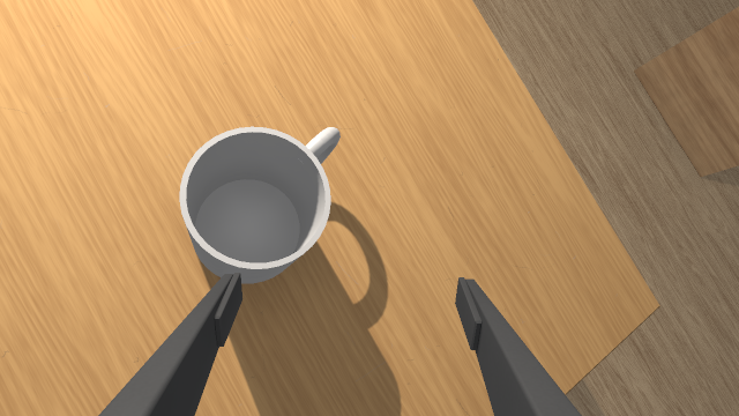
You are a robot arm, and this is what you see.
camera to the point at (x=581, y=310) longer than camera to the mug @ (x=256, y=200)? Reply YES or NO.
YES
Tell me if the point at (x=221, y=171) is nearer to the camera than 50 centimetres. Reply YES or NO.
YES
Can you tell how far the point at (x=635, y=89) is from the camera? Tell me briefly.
Looking through the camera, the point at (x=635, y=89) is about 145.4 centimetres away.
